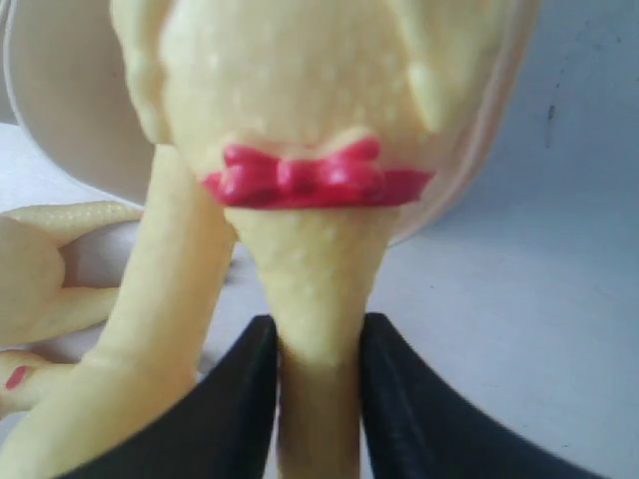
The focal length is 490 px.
is the camera less than 4.7 cm away from the surface at column 56, row 460
Options: Yes | No
No
For my depth test, please say which of the surface at column 306, row 74 and the surface at column 66, row 452 is the farther object.
Options: the surface at column 306, row 74 | the surface at column 66, row 452
the surface at column 66, row 452
Give me the range from the camera to the surface at column 174, row 57.
Options: 13.9 cm | 23.3 cm | 8.3 cm
8.3 cm
What's the distance to the surface at column 286, row 60 from the camera position?
Options: 16.1 cm | 7.9 cm | 32.7 cm
7.9 cm
Is the surface at column 558, row 135 nearer than 20 cm to the camera or not?
Options: Yes | No
No
Give me the depth of the surface at column 251, row 221.
Options: 9.2 cm | 5.7 cm
9.2 cm
What is the direct line distance between the surface at column 66, row 452 and the surface at column 174, row 57?
Options: 4.3 cm | 8.3 cm
8.3 cm
